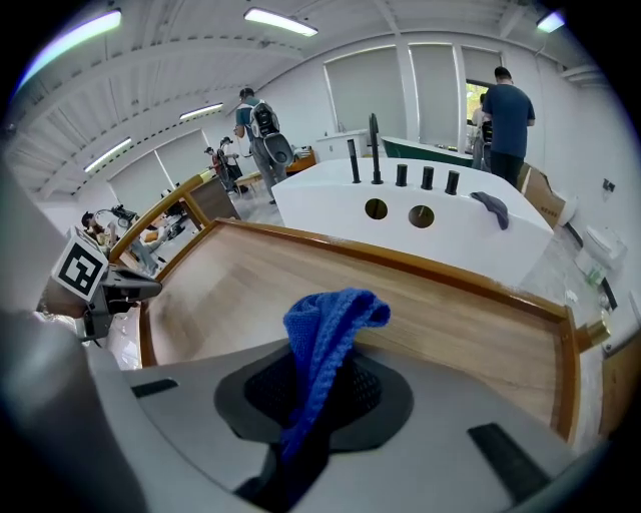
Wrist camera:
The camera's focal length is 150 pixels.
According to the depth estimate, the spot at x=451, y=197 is 42.5 centimetres from the camera.
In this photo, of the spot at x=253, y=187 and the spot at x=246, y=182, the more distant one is the spot at x=253, y=187.
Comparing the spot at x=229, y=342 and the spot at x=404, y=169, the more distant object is the spot at x=404, y=169.
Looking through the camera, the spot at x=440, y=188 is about 46.6 centimetres away.
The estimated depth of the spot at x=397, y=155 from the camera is 166.3 centimetres.
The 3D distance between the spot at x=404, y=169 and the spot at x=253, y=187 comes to 393.7 centimetres.
